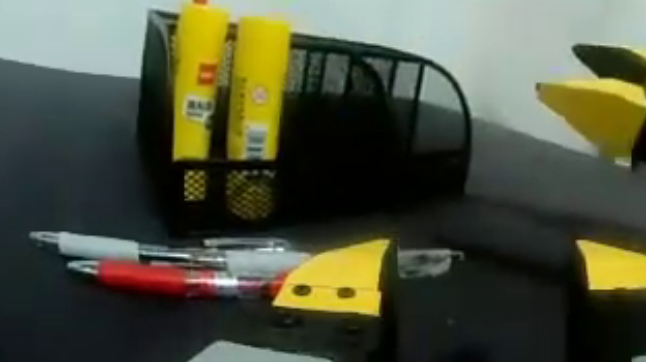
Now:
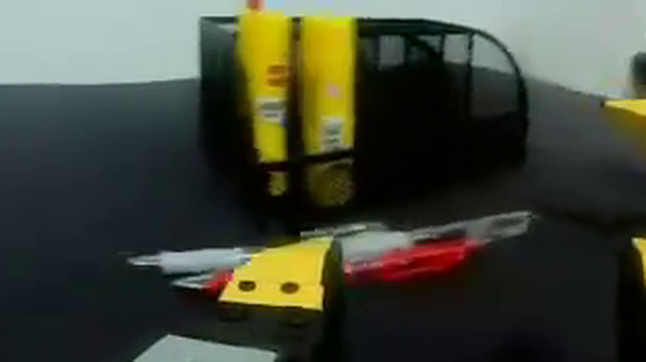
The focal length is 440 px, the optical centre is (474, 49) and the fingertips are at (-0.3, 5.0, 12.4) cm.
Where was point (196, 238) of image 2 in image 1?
[104, 228]
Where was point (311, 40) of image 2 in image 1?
[246, 41]
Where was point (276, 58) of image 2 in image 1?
[209, 57]
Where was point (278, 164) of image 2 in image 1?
[197, 167]
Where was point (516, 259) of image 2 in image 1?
[444, 296]
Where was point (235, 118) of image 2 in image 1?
[162, 115]
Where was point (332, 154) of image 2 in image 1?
[253, 163]
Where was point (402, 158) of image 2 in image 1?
[331, 178]
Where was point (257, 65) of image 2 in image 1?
[190, 61]
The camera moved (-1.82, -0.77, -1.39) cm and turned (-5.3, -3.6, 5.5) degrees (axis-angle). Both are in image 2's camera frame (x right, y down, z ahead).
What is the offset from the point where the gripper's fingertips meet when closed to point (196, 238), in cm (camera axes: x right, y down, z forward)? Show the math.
Same point in image 1: (104, 228)
Lens distortion: too large to triangulate
Depth ≈ 17.0 cm
Right of the camera ≈ -13.7 cm
Down from the camera ≈ 9.4 cm
Offset = (right, down, depth) - fingertips = (-13.7, 9.4, 17.0) - (-0.3, 5.0, 12.4) = (-13.4, 4.4, 4.6) cm
Between the fingers? no
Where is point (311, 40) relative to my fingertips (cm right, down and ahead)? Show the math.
Same point in image 1: (246, 41)
Lens distortion: too large to triangulate
Depth ≈ 22.3 cm
Right of the camera ≈ -8.7 cm
Down from the camera ≈ -0.5 cm
Offset = (right, down, depth) - fingertips = (-8.7, -0.5, 22.3) - (-0.3, 5.0, 12.4) = (-8.4, -5.5, 9.9) cm
Between the fingers? no
